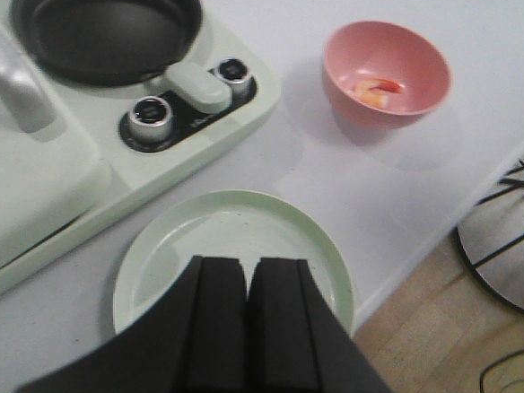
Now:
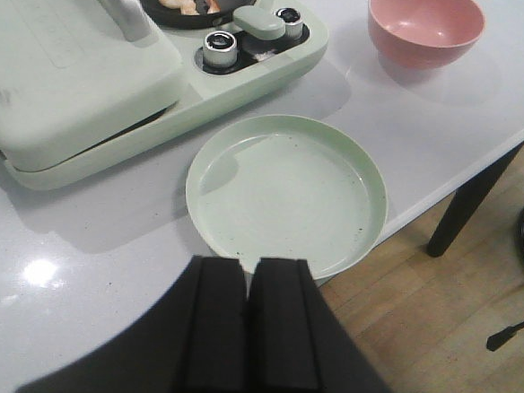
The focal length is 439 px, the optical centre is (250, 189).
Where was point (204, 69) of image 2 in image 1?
[131, 145]
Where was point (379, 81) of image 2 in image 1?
[333, 134]
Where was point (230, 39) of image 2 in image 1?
[162, 108]
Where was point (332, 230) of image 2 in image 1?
hidden
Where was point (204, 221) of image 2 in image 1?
hidden
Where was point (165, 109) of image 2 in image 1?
[82, 209]
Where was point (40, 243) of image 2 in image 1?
out of view
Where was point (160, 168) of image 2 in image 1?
[79, 269]
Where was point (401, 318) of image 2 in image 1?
hidden
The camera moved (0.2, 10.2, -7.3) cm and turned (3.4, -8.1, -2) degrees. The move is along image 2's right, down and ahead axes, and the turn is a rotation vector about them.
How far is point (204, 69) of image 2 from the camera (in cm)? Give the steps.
Match in image 1: (131, 145)
Lens distortion: small
Without the rotation = (131, 145) rotated by (-3.4, 8.1, 2) degrees = (197, 169)
Shift in y = 169 − 69 = 100 px
Pixels from centre = 169 − 189 = -20 px
Depth = (focal length × move down − pixels from centre × move ahead) / shift = (439 × 10.2 − (-20) × (-7.3)) / 100 = (4477.8 − 146) / 100 = 4331.8 / 100 = 43.3 cm
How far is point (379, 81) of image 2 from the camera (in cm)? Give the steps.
Match in image 1: (333, 134)
Lens distortion: small
Without the rotation = (333, 134) rotated by (-3.4, 8.1, 2) degrees = (400, 163)
Shift in y = 163 − 81 = 82 px
Pixels from centre = 163 − 189 = -26 px
Depth = (focal length × move down − pixels from centre × move ahead) / shift = (439 × 10.2 − (-26) × (-7.3)) / 82 = (4477.8 − 189.8) / 82 = 4288 / 82 = 52.3 cm
